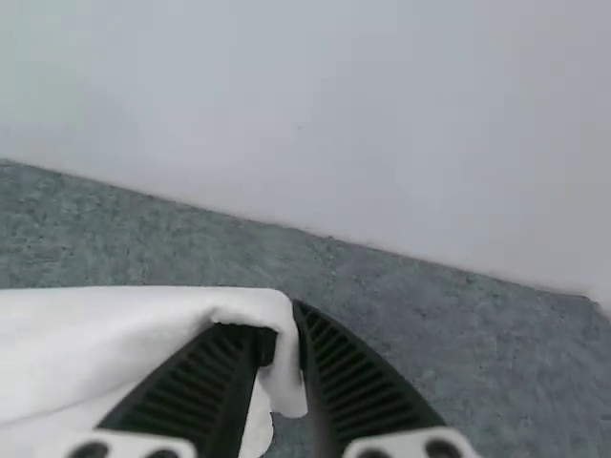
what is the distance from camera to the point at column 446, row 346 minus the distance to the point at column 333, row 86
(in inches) 3.2
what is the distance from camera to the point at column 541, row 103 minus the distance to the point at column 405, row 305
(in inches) -3.9
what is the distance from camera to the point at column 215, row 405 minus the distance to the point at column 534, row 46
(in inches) -8.2
